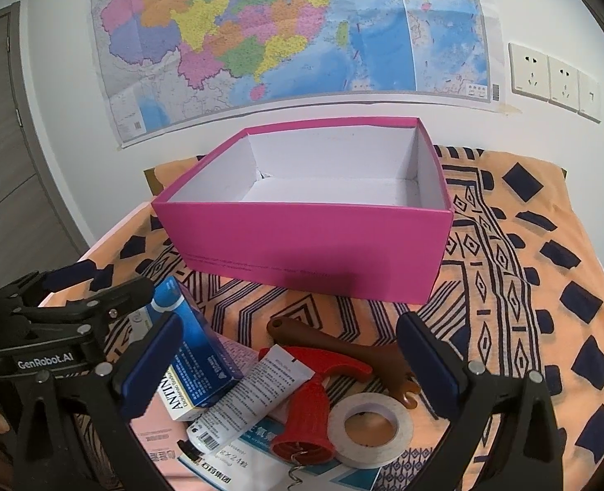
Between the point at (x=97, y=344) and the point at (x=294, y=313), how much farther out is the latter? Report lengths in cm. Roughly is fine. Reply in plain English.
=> The point at (x=294, y=313) is 16cm farther back.
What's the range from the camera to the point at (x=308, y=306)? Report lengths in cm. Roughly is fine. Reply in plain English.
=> That's 24cm.
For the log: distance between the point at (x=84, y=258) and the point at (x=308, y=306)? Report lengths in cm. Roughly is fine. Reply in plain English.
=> Close to 47cm.
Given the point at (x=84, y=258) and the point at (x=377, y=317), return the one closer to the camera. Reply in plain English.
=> The point at (x=377, y=317) is the nearer one.
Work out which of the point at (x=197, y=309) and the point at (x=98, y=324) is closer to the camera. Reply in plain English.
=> Looks like the point at (x=98, y=324).
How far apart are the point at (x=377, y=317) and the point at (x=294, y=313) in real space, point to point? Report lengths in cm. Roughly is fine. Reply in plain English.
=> They're about 8cm apart.
